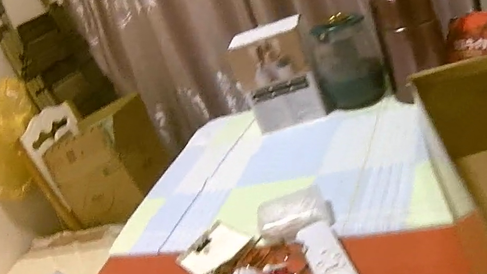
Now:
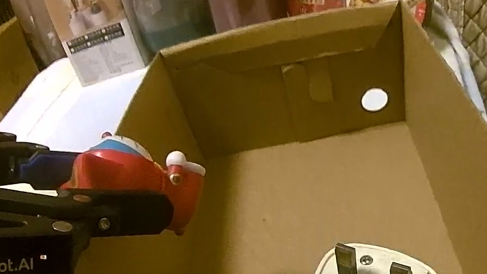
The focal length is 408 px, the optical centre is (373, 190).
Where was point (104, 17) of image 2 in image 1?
[290, 70]
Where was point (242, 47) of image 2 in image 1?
[470, 73]
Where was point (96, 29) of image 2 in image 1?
[282, 80]
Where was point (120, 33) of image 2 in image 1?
[305, 84]
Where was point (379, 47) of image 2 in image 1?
out of view
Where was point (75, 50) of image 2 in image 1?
[259, 99]
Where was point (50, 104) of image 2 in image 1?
[229, 149]
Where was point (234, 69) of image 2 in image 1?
[464, 90]
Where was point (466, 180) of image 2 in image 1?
out of view
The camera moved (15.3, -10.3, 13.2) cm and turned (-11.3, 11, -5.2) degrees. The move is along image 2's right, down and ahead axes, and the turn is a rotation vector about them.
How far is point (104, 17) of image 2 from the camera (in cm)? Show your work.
Match in image 1: (290, 70)
Lens distortion: too large to triangulate
Estimated depth: about 46.9 cm
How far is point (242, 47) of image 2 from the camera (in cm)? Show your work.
Match in image 1: (470, 73)
Lens distortion: too large to triangulate
Estimated depth: about 31.0 cm
